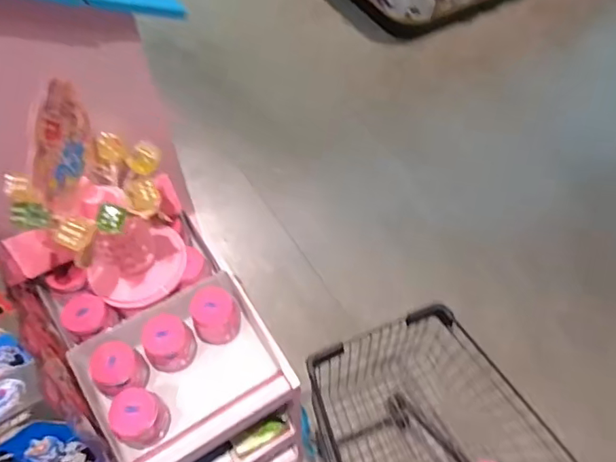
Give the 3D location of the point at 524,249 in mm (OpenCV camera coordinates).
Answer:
(846, 73, 1941)

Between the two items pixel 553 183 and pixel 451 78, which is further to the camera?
pixel 451 78

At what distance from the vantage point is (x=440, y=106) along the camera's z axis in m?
2.355

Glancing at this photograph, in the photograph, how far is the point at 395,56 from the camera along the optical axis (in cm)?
254.3

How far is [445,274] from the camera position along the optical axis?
2.023 meters

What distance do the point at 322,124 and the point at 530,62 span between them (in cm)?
108.2

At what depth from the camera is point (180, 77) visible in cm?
222.2

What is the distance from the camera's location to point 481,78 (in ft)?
7.799

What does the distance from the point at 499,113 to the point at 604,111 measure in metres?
0.466

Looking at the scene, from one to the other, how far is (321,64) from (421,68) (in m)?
0.514

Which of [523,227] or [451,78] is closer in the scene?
[523,227]

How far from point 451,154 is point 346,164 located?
18.71 inches

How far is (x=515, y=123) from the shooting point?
222.4cm

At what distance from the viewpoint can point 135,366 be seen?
681mm

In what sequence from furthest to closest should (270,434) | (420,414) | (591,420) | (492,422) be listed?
(591,420) → (420,414) → (492,422) → (270,434)

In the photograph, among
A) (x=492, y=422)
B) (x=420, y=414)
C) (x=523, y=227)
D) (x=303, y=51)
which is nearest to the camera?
(x=492, y=422)

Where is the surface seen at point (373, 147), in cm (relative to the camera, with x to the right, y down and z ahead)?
(30.5, -38.8, 235.7)

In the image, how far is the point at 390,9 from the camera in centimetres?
252.7

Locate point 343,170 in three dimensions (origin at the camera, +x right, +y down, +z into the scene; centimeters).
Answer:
(16.8, -27.8, 234.9)

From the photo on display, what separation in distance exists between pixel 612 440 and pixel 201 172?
1835mm

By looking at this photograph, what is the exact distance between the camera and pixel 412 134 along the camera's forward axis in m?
2.333

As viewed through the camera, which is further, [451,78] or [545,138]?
[451,78]

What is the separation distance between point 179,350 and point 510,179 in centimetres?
176.9
